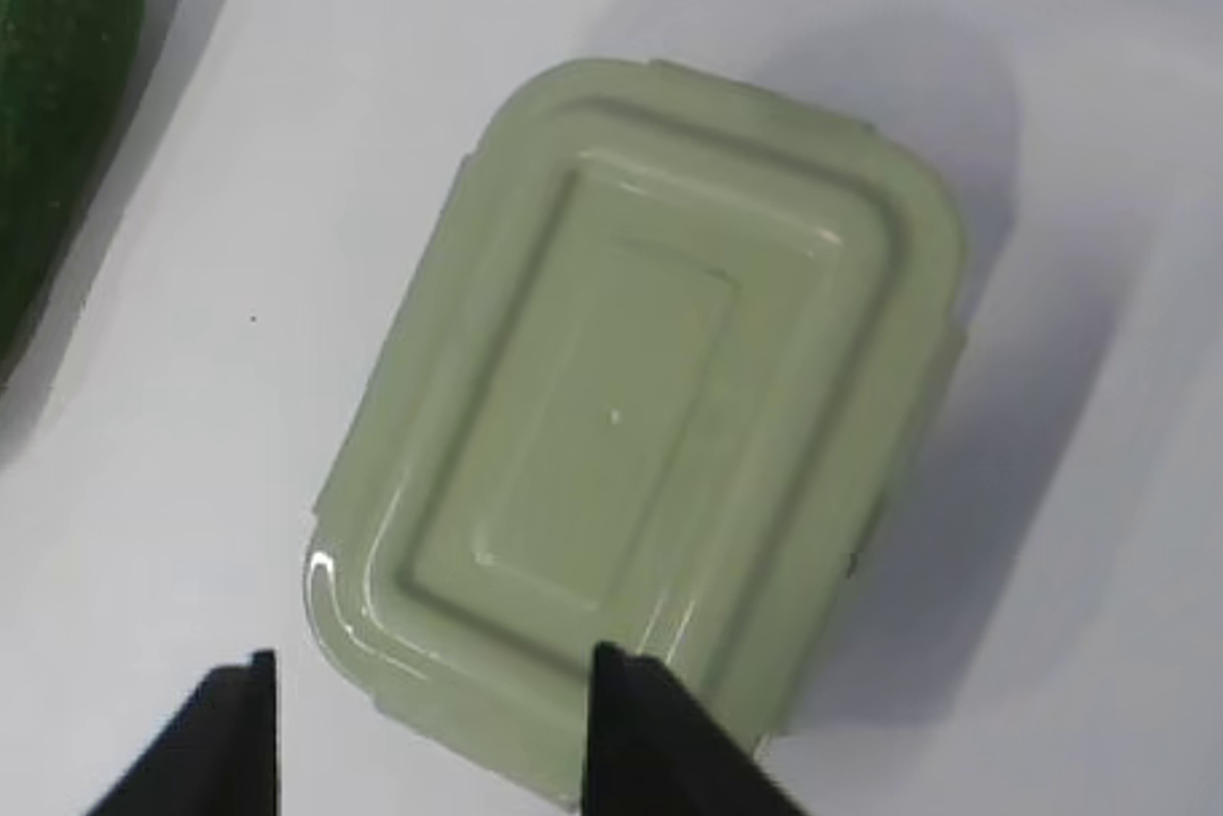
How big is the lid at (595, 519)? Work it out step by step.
Actual size ≈ 14.1 cm
Edges: (488, 765), (780, 99)
Size in pixels = √((780 - 488)² + (765 - 99)²) = 727 px
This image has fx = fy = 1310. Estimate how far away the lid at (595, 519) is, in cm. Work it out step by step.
Distance from the camera = focal length · actual size / size in pixels = 1310 · 14.1 / 727 = 25.4 cm
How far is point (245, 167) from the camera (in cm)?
35.6
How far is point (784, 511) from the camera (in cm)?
24.3
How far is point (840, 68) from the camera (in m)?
0.308
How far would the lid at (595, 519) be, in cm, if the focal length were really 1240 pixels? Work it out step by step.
Distance from the camera = focal length · actual size / size in pixels = 1240 · 14.1 / 727 = 24.0 cm
